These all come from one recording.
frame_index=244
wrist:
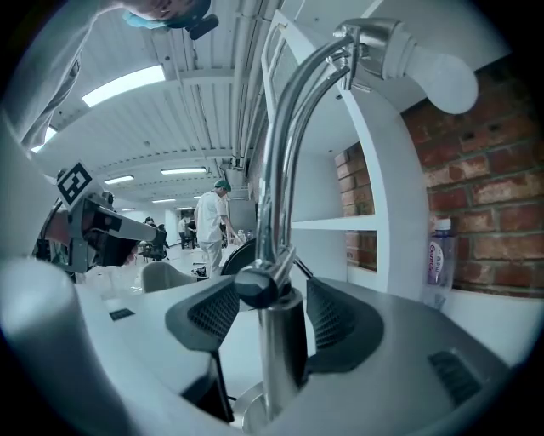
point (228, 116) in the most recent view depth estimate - 1.863 m.
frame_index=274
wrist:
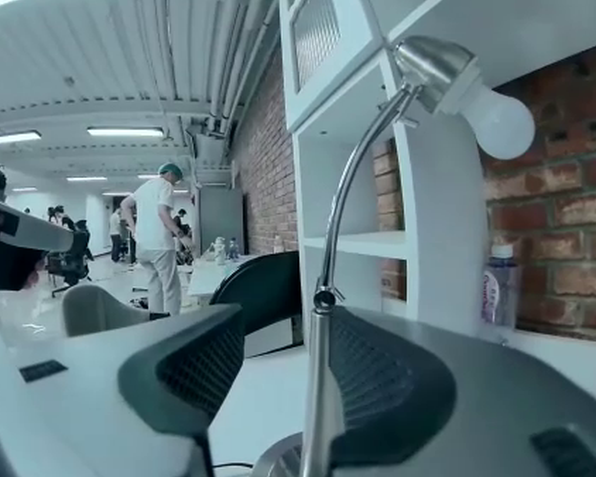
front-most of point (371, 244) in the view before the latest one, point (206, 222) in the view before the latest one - Point (371, 244) in the view before the latest one.
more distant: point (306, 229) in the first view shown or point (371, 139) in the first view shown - Point (306, 229) in the first view shown.
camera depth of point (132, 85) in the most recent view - 1.862 m.
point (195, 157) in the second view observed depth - 3.203 m.
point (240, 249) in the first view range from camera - 0.360 m.
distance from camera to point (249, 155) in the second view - 2.217 m.
